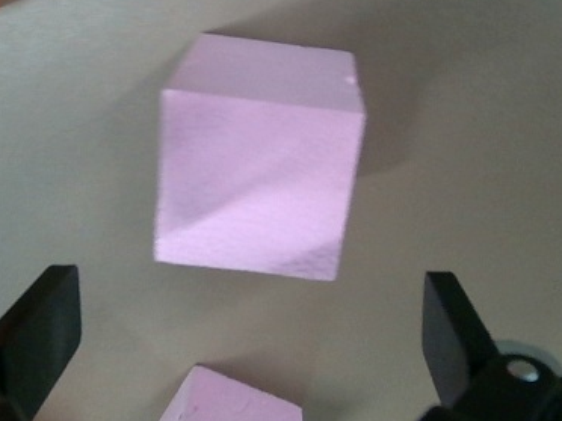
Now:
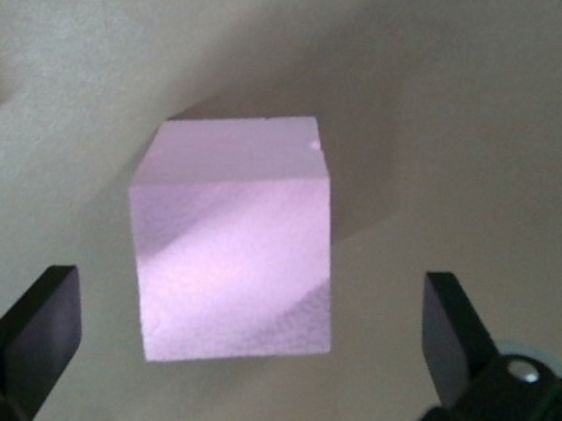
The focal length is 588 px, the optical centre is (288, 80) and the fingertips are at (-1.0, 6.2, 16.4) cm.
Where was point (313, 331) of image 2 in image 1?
[321, 258]
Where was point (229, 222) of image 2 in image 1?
[258, 141]
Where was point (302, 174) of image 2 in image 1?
[336, 106]
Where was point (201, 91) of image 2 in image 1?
[242, 9]
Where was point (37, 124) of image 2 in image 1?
[73, 16]
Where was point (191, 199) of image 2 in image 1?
[223, 113]
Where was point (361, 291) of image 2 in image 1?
[368, 230]
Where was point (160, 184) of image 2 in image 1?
[195, 93]
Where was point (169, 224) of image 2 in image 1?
[199, 133]
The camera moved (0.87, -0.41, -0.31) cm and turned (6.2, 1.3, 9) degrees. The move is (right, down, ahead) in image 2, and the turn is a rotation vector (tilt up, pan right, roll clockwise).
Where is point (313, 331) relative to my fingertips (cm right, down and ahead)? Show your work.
In image 1: (321, 258)
Lens distortion: small
Corrected for the turn = (321, 258) rotated by (-6.2, -1.3, -9) degrees = (342, 323)
Shift in x = 342 - 313 = 29 px
Pixels from centre = 342 - 288 = 54 px
Depth = (focal length * move right - pixels from centre * move ahead) / shift = (588 * 0.87 - 54 * (-0.31)) / 29 = (511.56 - (-16.74)) / 29 = 528.3 / 29 = 18.2 cm
Right of the camera = (x - centre x) * depth / focal length = (313 - 288) * 18.2 / 588 = 0.8 cm
Down from the camera = (y - centre y) * depth / focal length = (331 - 80) * 18.2 / 588 = 7.8 cm
From the fingertips = (right, down, depth) - fingertips = (0.8, 7.8, 18.2) - (-1.0, 6.2, 16.4) = (1.8, 1.6, 1.8) cm
Would closing now pinch that exact spot? no
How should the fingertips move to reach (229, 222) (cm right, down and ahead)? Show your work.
In image 1: (258, 141)
Lens distortion: small
Corrected for the turn = (258, 141) rotated by (-6.2, -1.3, -9) degrees = (259, 211)
Shift in x = 259 - 229 = 30 px
Pixels from centre = 259 - 288 = -29 px
Depth = (focal length * move right - pixels from centre * move ahead) / shift = (588 * 0.87 - (-29) * (-0.31)) / 30 = (511.56 - 8.99) / 30 = 502.57 / 30 = 16.8 cm
Right of the camera = (x - centre x) * depth / focal length = (229 - 288) * 16.8 / 588 = -1.7 cm
Down from the camera = (y - centre y) * depth / focal length = (222 - 80) * 16.8 / 588 = 4.1 cm
From the fingertips = (right, down, depth) - fingertips = (-1.7, 4.1, 16.8) - (-1.0, 6.2, 16.4) = (-0.7, -2.1, 0.4) cm
Would closing now pinch that exact spot? no
